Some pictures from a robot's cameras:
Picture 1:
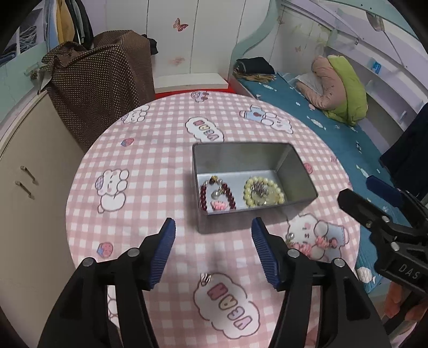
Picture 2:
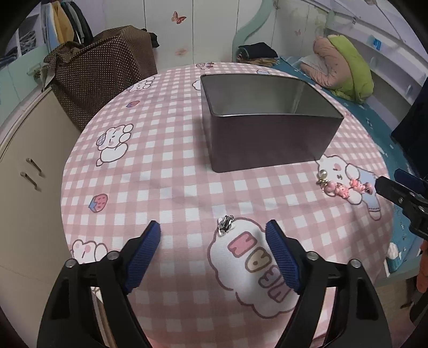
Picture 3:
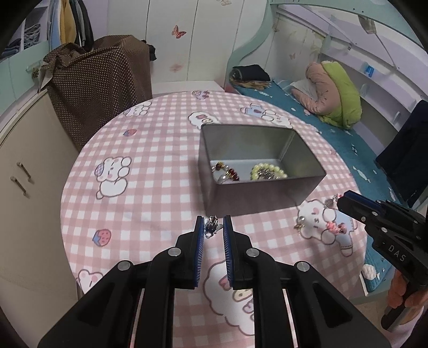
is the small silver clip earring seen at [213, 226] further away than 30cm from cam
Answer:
No
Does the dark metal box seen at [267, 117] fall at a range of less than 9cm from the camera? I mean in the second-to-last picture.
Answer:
No
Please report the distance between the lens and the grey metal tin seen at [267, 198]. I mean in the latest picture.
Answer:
Somewhere near 17.8cm.
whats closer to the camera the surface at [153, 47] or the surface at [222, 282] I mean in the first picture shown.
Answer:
The surface at [222, 282] is closer.
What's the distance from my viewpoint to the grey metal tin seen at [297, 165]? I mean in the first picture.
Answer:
Approximately 21.4cm.
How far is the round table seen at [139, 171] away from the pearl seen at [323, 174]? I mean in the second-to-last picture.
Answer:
Straight line: 21.0cm.
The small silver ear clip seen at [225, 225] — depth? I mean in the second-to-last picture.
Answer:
13.9cm or so.
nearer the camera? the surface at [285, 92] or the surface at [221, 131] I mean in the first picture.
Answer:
Going with the surface at [221, 131].
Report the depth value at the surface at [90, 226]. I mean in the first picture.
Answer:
The surface at [90, 226] sits about 18.3cm away.
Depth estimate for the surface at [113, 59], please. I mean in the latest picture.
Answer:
The depth is 47.5cm.
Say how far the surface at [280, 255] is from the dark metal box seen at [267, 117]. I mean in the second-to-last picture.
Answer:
Roughly 9.9cm.
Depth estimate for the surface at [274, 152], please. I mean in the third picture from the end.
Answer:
About 23.6cm.
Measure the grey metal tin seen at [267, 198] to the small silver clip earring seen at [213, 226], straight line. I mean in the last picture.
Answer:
Looks like 7.9cm.
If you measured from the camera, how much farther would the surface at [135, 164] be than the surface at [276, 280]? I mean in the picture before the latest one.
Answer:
By about 6.8cm.
